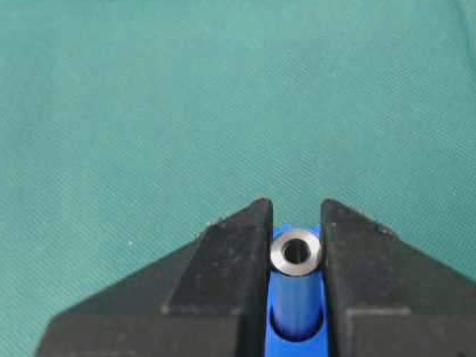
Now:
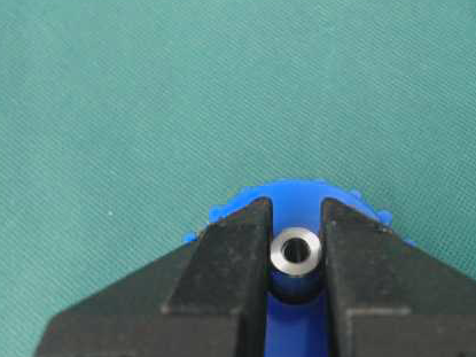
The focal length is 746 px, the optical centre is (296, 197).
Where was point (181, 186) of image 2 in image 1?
[195, 218]
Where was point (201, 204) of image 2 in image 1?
hidden
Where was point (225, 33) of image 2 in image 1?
[236, 77]
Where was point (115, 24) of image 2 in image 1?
[135, 67]
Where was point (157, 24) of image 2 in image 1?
[174, 67]
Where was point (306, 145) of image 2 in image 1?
[309, 182]
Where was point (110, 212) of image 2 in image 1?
[130, 242]
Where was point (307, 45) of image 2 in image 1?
[312, 89]
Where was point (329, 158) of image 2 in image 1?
[330, 195]
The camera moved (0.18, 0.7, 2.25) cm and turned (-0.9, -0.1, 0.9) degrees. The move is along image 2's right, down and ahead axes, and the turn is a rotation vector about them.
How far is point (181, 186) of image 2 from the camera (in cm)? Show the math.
Same point in image 1: (195, 218)
Lens distortion: small
Corrected for the turn = (195, 218) rotated by (0.9, 0.1, -0.9) degrees = (197, 208)
Disparity in y = 208 − 186 = 22 px
Pixels from centre = 208 − 197 = 11 px
Depth = (focal length × move down − pixels from centre × move ahead) ÷ disparity = (746 × 0.7 − 11 × 2.25) ÷ 22 = (522.2 − 24.75) ÷ 22 = 497.45 ÷ 22 = 22.6 cm
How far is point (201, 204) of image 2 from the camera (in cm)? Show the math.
Same point in image 1: hidden, so can't triangulate
Depth ≈ 22.5 cm
